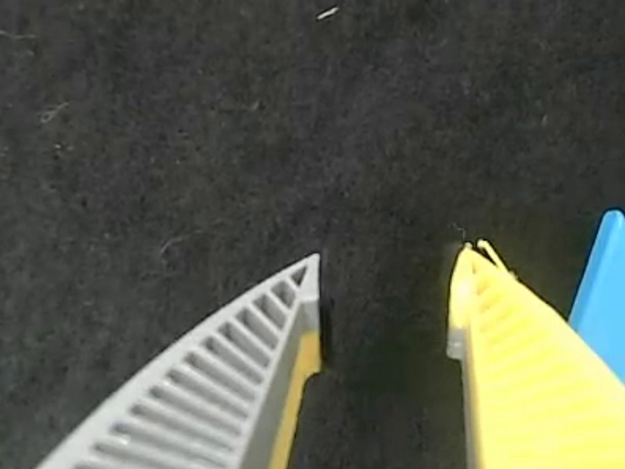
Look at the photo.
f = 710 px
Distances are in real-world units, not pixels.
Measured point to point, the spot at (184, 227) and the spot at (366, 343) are 5 cm apart.
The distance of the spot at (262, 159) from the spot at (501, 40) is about 6 cm.
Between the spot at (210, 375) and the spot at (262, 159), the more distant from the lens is the spot at (262, 159).
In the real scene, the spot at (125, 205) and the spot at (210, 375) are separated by 7 cm, point to point.
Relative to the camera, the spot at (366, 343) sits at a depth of 15 cm.
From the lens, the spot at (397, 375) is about 15 cm away.
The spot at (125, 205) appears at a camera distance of 16 cm.
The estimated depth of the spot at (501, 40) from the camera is 15 cm.
